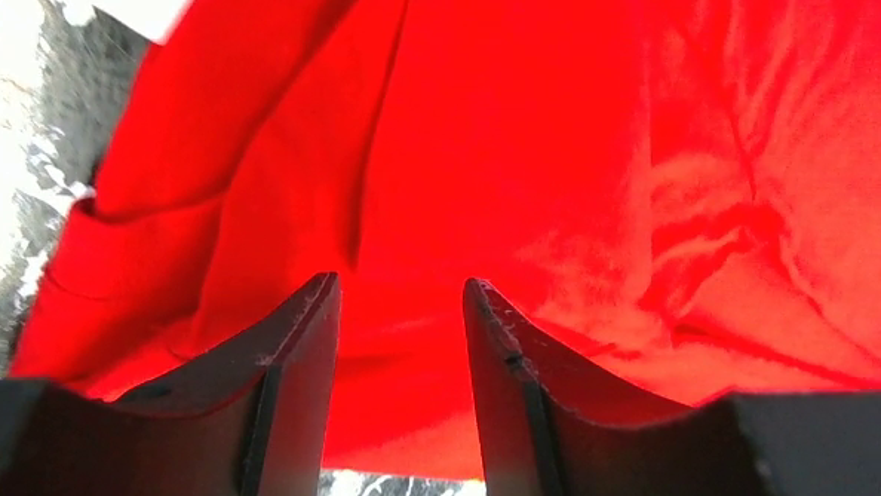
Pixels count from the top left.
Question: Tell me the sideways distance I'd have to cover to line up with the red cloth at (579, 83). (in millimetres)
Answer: 51 millimeters to the right

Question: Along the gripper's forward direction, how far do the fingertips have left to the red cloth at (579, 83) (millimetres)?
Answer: 55 millimeters

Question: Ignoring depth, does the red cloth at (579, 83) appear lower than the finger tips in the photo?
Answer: no

